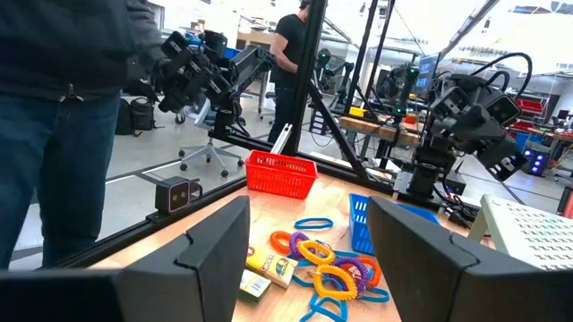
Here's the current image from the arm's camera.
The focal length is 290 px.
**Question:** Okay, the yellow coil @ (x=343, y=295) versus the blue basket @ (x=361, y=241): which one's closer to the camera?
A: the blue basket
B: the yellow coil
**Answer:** B

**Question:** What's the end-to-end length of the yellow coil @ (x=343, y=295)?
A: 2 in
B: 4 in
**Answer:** A

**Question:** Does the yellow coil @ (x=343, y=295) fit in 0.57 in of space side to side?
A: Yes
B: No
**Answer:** B

